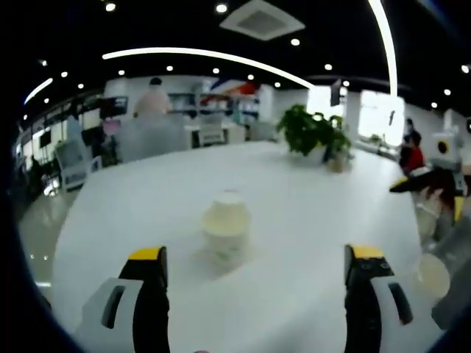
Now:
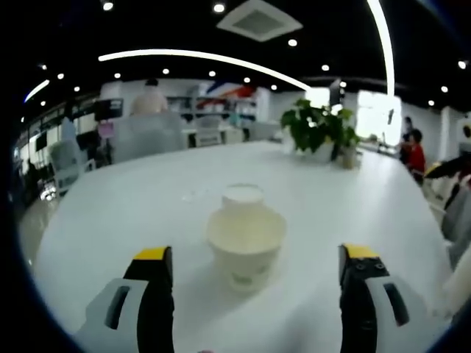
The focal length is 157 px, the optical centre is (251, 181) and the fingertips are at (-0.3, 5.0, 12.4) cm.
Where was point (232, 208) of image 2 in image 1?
[221, 210]
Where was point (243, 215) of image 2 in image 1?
[231, 216]
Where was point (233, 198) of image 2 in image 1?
[222, 200]
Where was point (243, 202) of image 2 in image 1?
[229, 204]
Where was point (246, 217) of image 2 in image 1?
[234, 218]
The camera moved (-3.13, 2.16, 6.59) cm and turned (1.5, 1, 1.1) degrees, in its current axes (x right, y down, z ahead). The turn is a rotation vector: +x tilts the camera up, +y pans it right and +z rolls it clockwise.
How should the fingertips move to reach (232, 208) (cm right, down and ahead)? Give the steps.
In image 1: (221, 210)
Lens distortion: too large to triangulate
Depth by eye ≈ 15.8 cm
Right of the camera = (x - centre x) · depth / focal length = (232 - 251) · 15.8 / 157 = -1.9 cm
Down from the camera = (y - centre y) · depth / focal length = (208 - 181) · 15.8 / 157 = 2.7 cm
From the fingertips = (right, down, depth) - fingertips = (-1.9, 2.7, 15.8) - (-0.3, 5.0, 12.4) = (-1.6, -2.3, 3.4) cm
Between the fingers? no
